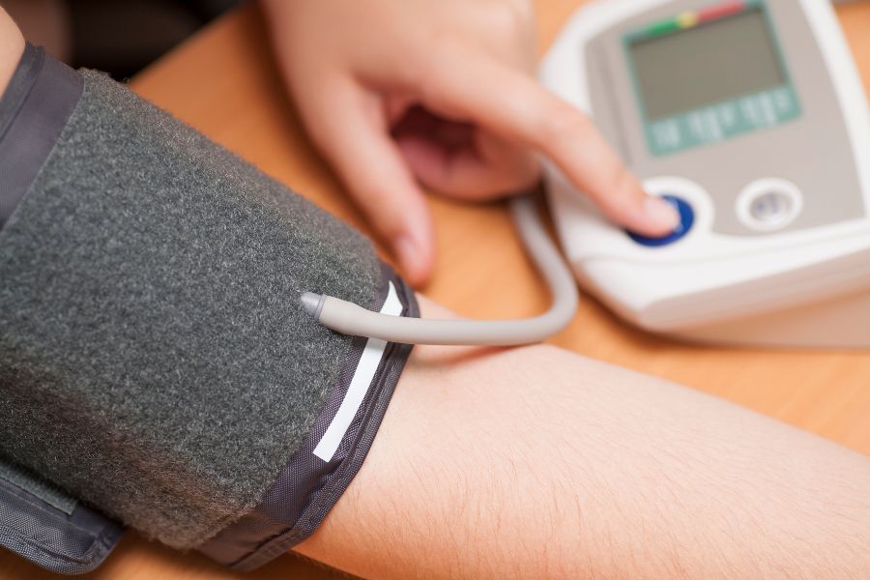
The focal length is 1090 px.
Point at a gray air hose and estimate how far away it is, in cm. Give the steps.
Location: (468, 329)
Opposite edges: (321, 323), (572, 278)
Size in the image = sqrt((572 - 321)^2 + (323 - 278)^2) = 255 px
Actual size ≈ 8.1 cm
Depth = focal length * actual size / size in the image = 1090 * 8.1 / 255 = 34.6 cm
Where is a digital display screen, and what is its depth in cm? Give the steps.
Location: (706, 64)
Opposite edges: (638, 83), (775, 46)
Size in the image = sqrt((775 - 638)^2 + (83 - 46)^2) = 142 px
Actual size ≈ 5.7 cm
Depth = focal length * actual size / size in the image = 1090 * 5.7 / 142 = 43.8 cm
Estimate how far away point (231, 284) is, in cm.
30.6
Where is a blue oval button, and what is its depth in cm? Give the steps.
Location: (677, 231)
Opposite edges: (641, 245), (691, 207)
Size in the image = sqrt((691 - 641)^2 + (245 - 207)^2) = 63 px
Actual size ≈ 2.4 cm
Depth = focal length * actual size / size in the image = 1090 * 2.4 / 63 = 41.5 cm
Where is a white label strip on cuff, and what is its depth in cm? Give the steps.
Location: (357, 385)
Opposite edges: (324, 460), (397, 294)
Size in the image = sqrt((397 - 324)^2 + (460 - 294)^2) = 181 px
Actual size ≈ 5.4 cm
Depth = focal length * actual size / size in the image = 1090 * 5.4 / 181 = 32.5 cm
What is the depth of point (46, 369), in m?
0.292
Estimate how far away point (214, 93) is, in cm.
49.5
